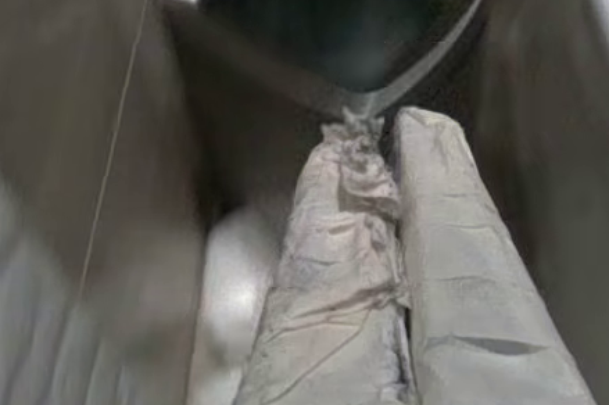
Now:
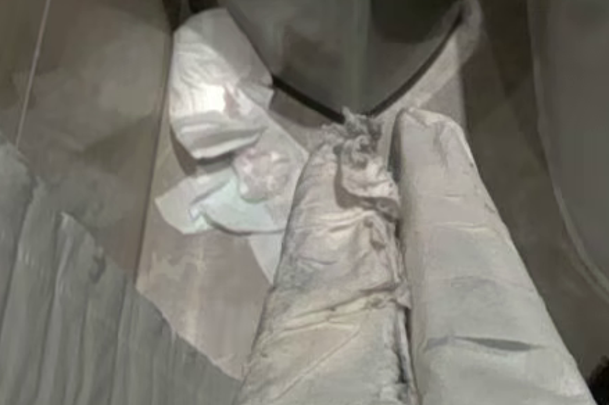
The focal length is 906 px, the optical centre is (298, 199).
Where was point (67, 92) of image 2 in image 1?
[113, 289]
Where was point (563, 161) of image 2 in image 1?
[574, 338]
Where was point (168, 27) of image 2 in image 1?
[202, 230]
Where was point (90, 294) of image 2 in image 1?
out of view
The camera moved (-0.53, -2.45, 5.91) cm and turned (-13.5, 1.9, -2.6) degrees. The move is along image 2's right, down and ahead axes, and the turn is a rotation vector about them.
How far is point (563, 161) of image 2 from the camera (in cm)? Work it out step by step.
Same point in image 1: (574, 338)
Lens distortion: small
With the camera's turn undone = (574, 338) rotated by (13.5, -1.9, 2.6) degrees = (537, 135)
Shift in x = 537 - 563 = -26 px
Pixels from centre = 537 - 298 = 239 px
Depth = (focal length × move right - pixels from centre × move ahead) / shift = (906 × (-0.53) - 239 × 5.91) / (-26) = (-480.18 - 1412.49) / (-26) = -1892.67 / (-26) = 72.8 cm
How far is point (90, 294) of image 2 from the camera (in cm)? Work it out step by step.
Same point in image 1: out of view, so can't triangulate
Depth by eye ≈ 32.1 cm
